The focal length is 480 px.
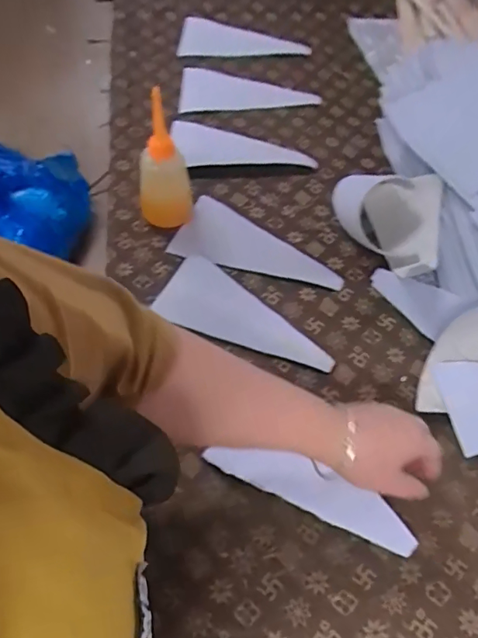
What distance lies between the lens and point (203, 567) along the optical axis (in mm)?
460

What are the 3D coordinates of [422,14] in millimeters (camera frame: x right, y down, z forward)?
(322, -535, 835)

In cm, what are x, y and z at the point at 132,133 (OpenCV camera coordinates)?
(-16.3, -28.3, 72.5)

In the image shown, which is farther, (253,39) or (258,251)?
(253,39)

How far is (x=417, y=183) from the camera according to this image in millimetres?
648

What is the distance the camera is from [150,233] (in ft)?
2.117

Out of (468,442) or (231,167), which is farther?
(231,167)

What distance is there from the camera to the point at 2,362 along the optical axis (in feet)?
0.644

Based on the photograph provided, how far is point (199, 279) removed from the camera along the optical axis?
0.610 metres

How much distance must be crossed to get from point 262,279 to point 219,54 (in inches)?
17.48

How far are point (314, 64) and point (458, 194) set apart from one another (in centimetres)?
37.5

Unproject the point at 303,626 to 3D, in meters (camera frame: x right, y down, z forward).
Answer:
(0.060, 0.289, 0.446)

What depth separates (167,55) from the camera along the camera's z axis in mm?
822

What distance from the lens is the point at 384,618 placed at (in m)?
0.453

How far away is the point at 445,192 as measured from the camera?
64.1cm

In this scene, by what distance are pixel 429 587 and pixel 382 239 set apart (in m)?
0.437

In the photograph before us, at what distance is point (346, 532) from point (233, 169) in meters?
0.499

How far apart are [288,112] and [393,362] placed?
0.448 m

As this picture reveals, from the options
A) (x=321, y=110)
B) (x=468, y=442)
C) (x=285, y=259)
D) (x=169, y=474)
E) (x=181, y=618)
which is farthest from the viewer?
(x=321, y=110)

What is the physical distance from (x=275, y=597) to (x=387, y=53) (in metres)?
0.868

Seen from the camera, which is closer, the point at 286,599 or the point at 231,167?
the point at 286,599

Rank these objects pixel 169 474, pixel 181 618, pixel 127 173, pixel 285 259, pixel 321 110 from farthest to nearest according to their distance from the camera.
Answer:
pixel 321 110, pixel 127 173, pixel 285 259, pixel 181 618, pixel 169 474

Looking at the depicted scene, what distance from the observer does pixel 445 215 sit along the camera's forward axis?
648 mm
